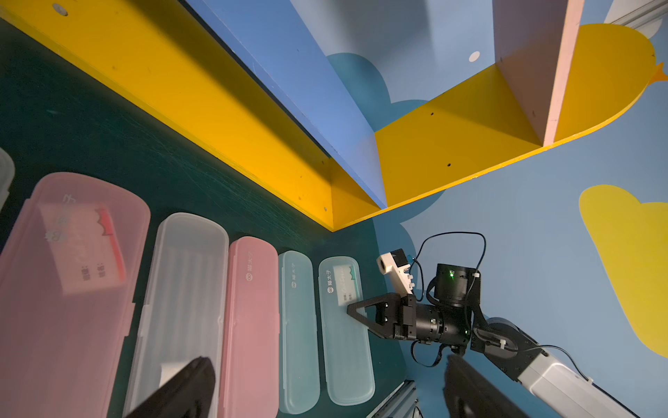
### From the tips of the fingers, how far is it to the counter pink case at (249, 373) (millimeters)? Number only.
229

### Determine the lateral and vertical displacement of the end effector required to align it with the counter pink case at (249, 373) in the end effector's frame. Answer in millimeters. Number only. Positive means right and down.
[-94, 178]

